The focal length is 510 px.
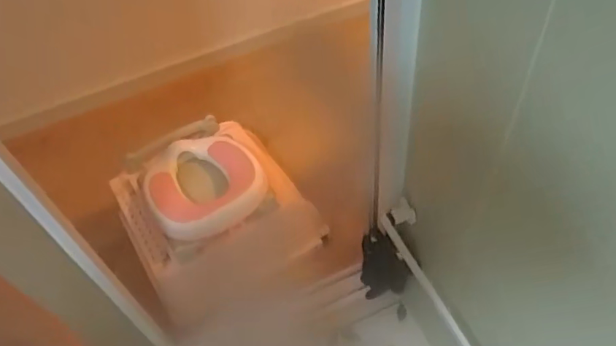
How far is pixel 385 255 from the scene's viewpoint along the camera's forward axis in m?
1.270

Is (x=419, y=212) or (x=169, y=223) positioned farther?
(x=169, y=223)

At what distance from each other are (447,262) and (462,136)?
228 mm

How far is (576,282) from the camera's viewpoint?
0.674m

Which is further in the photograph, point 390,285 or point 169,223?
point 390,285

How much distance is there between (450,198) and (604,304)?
0.939 feet

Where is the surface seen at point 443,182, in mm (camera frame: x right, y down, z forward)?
(237, 17, 888)

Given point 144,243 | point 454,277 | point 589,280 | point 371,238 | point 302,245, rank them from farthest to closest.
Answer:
point 302,245 > point 144,243 > point 371,238 > point 454,277 > point 589,280

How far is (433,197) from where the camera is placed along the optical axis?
907 mm

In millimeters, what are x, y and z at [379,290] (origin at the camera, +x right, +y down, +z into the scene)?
(182, 298, 1281)

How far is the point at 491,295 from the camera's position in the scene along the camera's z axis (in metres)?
0.824

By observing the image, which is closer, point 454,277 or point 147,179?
point 454,277

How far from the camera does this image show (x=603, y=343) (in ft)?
2.221

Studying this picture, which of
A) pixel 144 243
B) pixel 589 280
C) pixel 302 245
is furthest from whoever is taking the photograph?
pixel 302 245

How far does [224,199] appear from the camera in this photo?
1177 mm

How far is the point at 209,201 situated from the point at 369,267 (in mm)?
430

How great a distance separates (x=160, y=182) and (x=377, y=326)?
25.87 inches

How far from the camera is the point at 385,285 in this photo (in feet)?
4.186

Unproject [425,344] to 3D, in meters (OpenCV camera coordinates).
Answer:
(0.285, 0.419, 1.234)

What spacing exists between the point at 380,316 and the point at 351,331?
8.4cm

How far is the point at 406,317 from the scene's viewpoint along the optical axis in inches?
49.65

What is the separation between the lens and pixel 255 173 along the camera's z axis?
1.172 metres

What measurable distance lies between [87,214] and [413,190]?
1.005 meters
